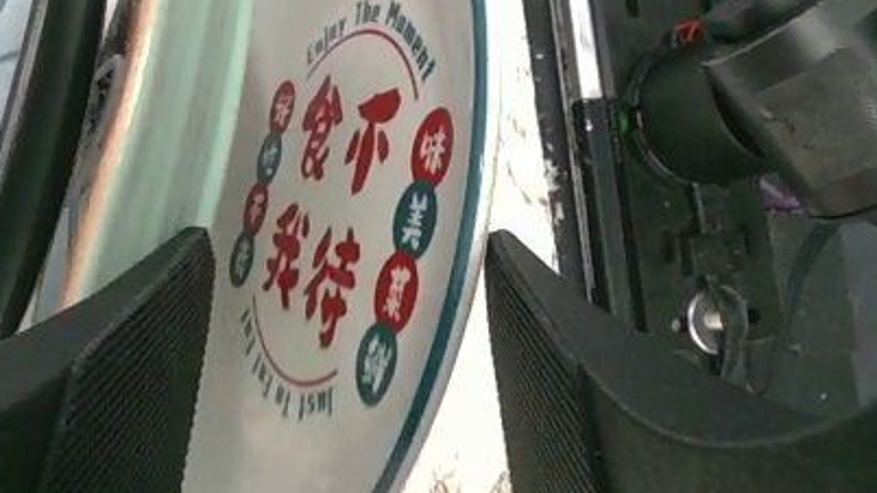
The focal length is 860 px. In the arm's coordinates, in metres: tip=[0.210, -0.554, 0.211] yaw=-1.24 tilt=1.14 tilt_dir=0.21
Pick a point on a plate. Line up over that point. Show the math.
Plate: pixel (350, 223)
Where the gripper would land: (331, 257)
Offset right in the image ≈ 0.004 m
Offset up in the image ≈ 0.007 m
Image right, in the arm's axes = (cos(yaw), sin(yaw)) = (cos(-1.24), sin(-1.24)) = (0.325, -0.946)
Image up, in the arm's axes = (-sin(yaw), cos(yaw)) = (0.946, 0.325)
Move = offset right * image right + offset up * image up = 0.004 * (0.325, -0.946) + 0.007 * (0.946, 0.325) = (0.008, -0.002) m
Goal = tip + move = (0.210, -0.554) + (0.008, -0.002) = (0.218, -0.556) m
Length of the move = sqrt(0.008^2 + (-0.002)^2) = 0.008 m
Already lined up (within 0.02 m)? 0.008 < 0.02, so yes
